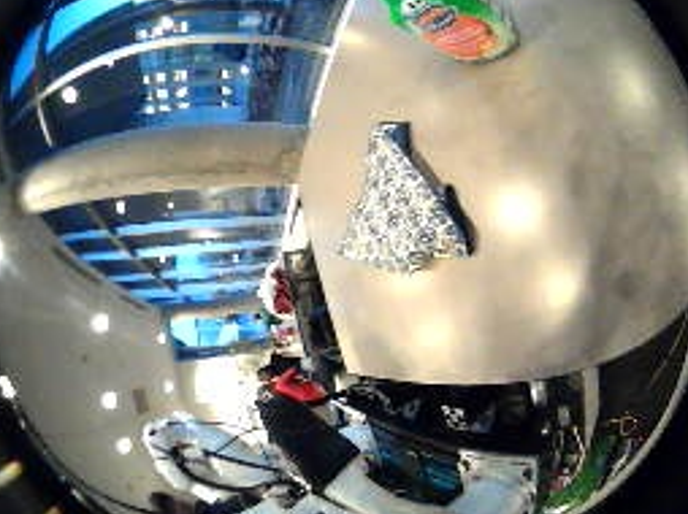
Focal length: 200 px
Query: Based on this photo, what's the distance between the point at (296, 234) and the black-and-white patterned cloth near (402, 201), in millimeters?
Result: Approx. 2229 millimeters.
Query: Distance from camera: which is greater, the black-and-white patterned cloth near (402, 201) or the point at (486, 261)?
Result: The black-and-white patterned cloth near (402, 201).
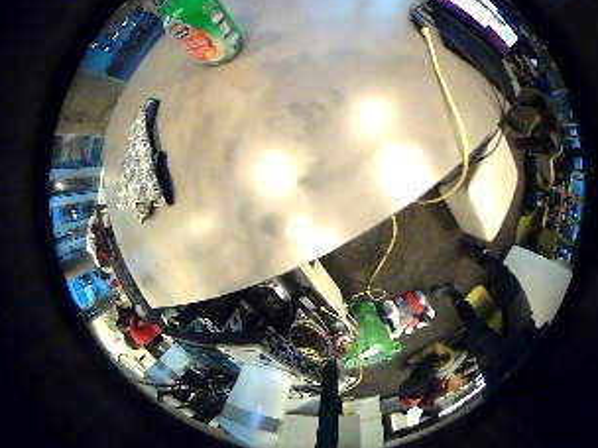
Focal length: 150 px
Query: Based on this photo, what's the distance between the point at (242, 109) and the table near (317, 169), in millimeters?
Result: Approx. 142 millimeters.
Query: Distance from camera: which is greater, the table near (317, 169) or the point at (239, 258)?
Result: The point at (239, 258).
